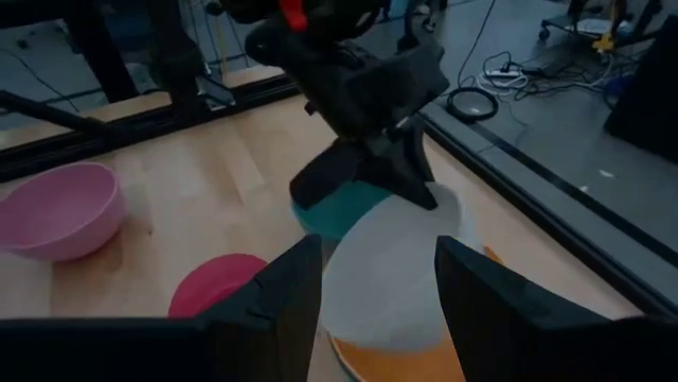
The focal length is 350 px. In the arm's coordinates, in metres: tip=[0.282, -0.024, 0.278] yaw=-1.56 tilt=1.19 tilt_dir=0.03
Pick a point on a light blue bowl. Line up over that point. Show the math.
Light blue bowl: at (331, 218)
Where the gripper would land: below the image
Offset right in the image ~ -0.038 m
Offset up in the image ~ 0.219 m
Image right, in the arm's axes = (cos(yaw), sin(yaw)) = (cos(-1.56), sin(-1.56)) = (0.011, -1.000)
Image up, in the arm's axes = (-sin(yaw), cos(yaw)) = (1.000, 0.011)
Move = offset right * image right + offset up * image up = -0.038 * (0.011, -1.000) + 0.219 * (1.000, 0.011) = (0.219, 0.040) m
Goal = tip + move = (0.282, -0.024) + (0.219, 0.040) = (0.501, 0.016) m
Distance to move = sqrt(0.219**2 + 0.040**2) = 0.223 m
Lined up to begin with (within 0.02 m)? 0.223 >= 0.02, so no
